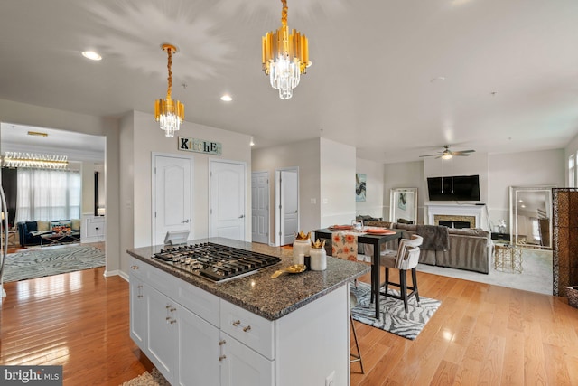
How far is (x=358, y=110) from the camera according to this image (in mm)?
4047

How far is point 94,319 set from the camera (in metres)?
2.91

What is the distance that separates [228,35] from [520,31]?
2.36 m

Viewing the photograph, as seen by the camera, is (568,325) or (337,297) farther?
(568,325)

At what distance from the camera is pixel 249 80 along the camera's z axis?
2.95 meters

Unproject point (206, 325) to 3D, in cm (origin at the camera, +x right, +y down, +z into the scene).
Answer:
(-46, 74, 141)

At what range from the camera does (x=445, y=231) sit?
4.56 metres

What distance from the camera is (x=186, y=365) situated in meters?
1.57

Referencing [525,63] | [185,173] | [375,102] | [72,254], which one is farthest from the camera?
[72,254]

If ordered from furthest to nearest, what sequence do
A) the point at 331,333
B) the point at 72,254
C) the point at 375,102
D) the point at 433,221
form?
1. the point at 433,221
2. the point at 72,254
3. the point at 375,102
4. the point at 331,333

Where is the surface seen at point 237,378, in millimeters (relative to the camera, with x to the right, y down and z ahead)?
(-253, 901, 1237)

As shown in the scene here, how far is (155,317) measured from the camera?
6.17 ft

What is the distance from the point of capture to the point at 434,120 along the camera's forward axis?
4.54 m

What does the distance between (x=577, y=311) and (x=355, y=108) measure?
3765 millimetres

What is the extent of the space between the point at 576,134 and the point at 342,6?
657 centimetres

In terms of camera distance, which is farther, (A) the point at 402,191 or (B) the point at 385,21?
(A) the point at 402,191

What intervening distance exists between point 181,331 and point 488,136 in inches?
273

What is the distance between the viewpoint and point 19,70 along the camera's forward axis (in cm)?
268

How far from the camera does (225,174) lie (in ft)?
16.9

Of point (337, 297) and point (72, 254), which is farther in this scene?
point (72, 254)

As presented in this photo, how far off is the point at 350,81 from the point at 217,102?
1.88m

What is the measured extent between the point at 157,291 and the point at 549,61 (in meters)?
4.09

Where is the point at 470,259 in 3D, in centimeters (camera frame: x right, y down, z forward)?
(322, 119, 452)
